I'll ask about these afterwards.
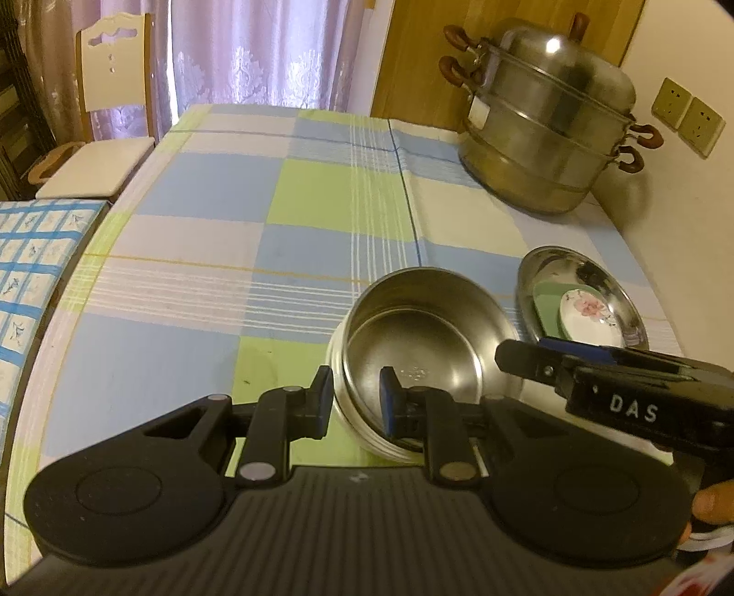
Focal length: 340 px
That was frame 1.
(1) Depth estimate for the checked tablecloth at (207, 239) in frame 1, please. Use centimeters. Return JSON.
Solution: {"answer_cm": 35.3}
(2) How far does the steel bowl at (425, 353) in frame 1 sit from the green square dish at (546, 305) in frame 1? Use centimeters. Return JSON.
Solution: {"answer_cm": 24.1}
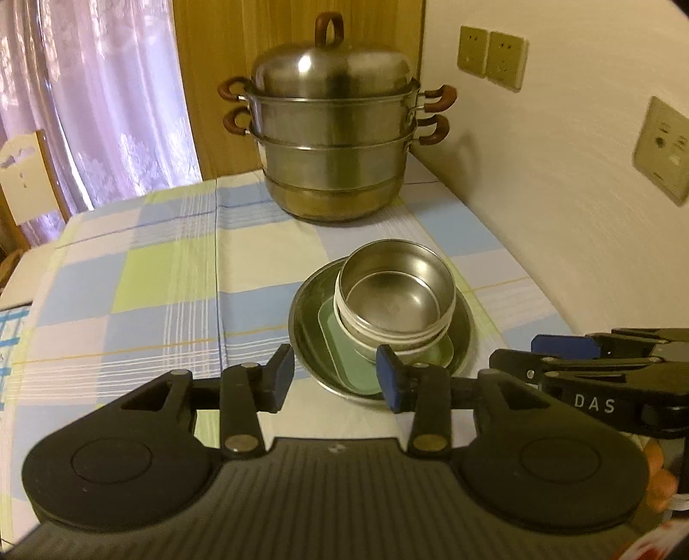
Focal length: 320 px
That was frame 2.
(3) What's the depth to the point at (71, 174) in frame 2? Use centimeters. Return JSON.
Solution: {"answer_cm": 117.8}
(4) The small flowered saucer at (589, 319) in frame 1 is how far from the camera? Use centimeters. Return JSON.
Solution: {"answer_cm": 36.3}
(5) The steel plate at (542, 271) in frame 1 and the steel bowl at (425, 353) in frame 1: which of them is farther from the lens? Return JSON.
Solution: {"answer": "steel plate"}
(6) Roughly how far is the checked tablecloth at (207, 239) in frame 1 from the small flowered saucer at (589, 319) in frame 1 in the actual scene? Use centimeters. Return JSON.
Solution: {"answer_cm": 47.4}
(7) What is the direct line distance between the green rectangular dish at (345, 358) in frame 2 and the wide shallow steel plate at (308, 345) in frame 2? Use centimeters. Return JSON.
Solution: {"answer_cm": 4.5}
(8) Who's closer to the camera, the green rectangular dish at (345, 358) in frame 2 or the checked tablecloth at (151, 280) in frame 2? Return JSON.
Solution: {"answer": "green rectangular dish"}
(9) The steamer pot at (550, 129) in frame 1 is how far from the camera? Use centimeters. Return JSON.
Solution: {"answer_cm": 37.9}
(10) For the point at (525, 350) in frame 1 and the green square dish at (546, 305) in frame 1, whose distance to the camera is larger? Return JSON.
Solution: {"answer": "green square dish at (546, 305) in frame 1"}
